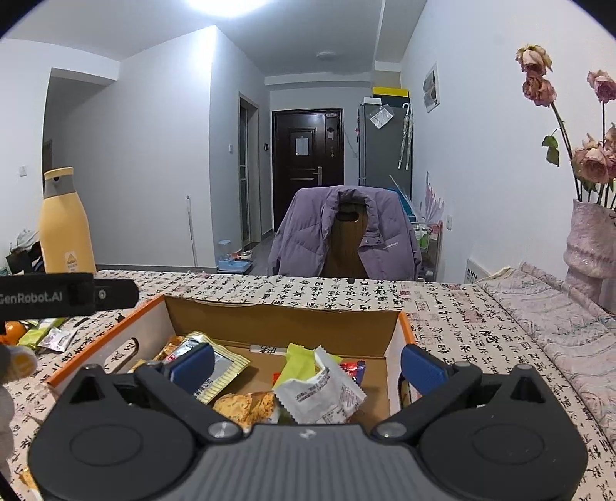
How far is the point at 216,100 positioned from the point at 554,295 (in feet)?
9.960

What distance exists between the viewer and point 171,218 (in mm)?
2672

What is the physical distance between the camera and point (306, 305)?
50.9 cm

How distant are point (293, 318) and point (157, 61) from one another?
337.1 cm

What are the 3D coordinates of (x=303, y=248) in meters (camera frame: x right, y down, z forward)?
(-0.023, -0.122, 1.146)

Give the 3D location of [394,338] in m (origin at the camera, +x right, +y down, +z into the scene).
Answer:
(0.102, 0.071, 0.327)

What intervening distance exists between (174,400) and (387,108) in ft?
10.280

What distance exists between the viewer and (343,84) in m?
3.787

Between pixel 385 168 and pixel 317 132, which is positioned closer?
pixel 385 168

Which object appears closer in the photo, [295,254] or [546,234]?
[546,234]

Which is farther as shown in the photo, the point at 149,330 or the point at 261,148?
the point at 261,148

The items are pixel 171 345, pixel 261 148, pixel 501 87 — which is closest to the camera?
pixel 171 345

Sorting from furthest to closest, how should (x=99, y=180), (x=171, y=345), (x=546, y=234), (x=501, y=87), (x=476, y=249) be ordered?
(x=99, y=180)
(x=476, y=249)
(x=501, y=87)
(x=546, y=234)
(x=171, y=345)

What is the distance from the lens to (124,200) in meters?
2.647

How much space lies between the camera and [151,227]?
2.722 meters

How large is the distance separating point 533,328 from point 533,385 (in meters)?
0.428

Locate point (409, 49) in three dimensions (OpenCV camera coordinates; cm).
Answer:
(105.8, -240.9, 215.2)

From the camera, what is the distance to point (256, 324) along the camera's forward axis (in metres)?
0.361

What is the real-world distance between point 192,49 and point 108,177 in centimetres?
171.1

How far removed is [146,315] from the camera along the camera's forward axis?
0.332 m

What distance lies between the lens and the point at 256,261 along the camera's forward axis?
10.602 feet

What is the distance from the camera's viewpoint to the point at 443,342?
0.378 m

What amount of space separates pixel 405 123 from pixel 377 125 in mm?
297
